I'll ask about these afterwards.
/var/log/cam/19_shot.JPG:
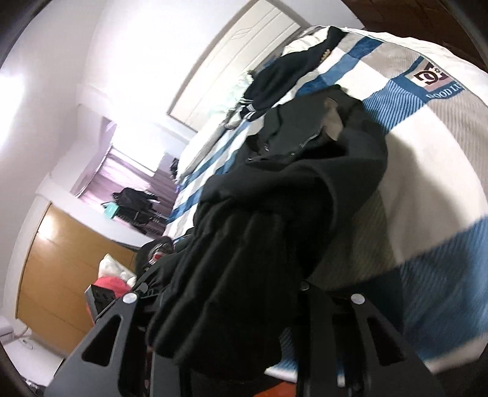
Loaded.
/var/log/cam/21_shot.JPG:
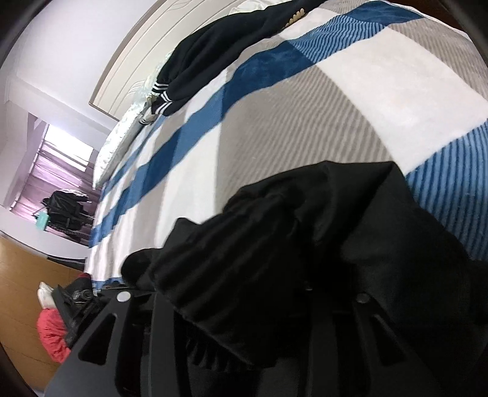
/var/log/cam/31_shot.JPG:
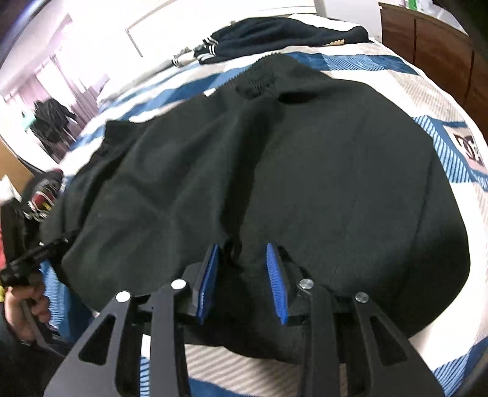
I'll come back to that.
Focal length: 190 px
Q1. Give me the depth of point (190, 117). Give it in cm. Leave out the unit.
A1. 20

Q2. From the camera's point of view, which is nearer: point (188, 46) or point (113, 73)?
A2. point (188, 46)

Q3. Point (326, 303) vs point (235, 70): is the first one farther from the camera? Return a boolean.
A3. False

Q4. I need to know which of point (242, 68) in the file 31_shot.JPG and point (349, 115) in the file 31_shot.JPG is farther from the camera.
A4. point (242, 68) in the file 31_shot.JPG

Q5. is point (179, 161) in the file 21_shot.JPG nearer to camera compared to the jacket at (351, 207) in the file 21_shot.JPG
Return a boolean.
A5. False

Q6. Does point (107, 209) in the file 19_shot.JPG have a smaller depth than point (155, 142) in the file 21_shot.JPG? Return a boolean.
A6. False

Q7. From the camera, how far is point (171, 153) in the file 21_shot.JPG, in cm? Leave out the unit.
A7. 35

